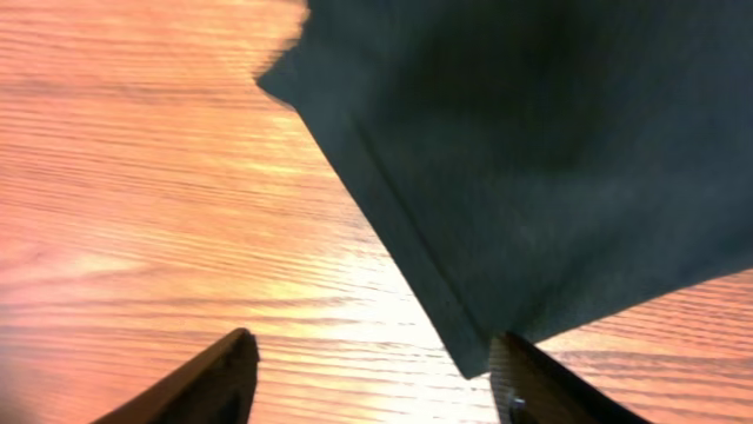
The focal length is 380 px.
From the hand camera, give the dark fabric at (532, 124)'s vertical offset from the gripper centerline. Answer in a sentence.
Jog 1.7 inches up.
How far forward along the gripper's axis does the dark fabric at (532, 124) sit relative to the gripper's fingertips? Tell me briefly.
Still 2.4 inches.
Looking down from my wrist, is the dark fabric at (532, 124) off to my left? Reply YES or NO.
NO.
